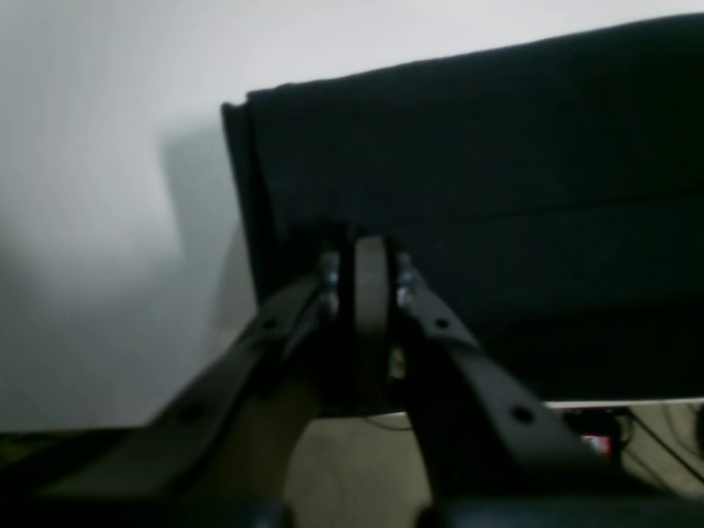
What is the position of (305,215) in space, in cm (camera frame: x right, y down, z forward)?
(-1.9, -2.0, 16.4)

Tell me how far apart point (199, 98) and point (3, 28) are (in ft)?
0.396

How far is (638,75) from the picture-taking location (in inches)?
6.10

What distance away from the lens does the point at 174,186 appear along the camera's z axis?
7.80 inches

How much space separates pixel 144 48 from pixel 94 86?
3.3 cm

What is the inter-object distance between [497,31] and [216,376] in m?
0.170

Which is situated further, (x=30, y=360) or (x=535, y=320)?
(x=30, y=360)

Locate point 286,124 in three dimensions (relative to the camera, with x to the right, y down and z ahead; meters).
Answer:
(-0.027, -0.058, 0.168)

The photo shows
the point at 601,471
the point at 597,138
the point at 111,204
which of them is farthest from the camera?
the point at 111,204

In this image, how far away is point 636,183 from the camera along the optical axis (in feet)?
0.485

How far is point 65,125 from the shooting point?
0.207 meters

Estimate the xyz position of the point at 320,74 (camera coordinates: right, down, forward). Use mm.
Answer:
(-14, -84, 178)

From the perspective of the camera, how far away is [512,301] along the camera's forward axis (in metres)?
0.156

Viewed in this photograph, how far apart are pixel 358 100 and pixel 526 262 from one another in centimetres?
9.3

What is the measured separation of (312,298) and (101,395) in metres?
0.188

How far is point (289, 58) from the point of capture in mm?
181

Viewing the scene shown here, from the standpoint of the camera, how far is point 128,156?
0.201 metres

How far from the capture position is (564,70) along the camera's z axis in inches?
6.17

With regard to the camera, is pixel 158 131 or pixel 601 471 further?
pixel 158 131

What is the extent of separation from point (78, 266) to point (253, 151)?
0.121m

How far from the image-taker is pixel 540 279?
0.153 meters

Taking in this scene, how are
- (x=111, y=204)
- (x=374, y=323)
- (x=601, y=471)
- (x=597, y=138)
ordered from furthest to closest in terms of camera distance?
(x=111, y=204)
(x=597, y=138)
(x=374, y=323)
(x=601, y=471)
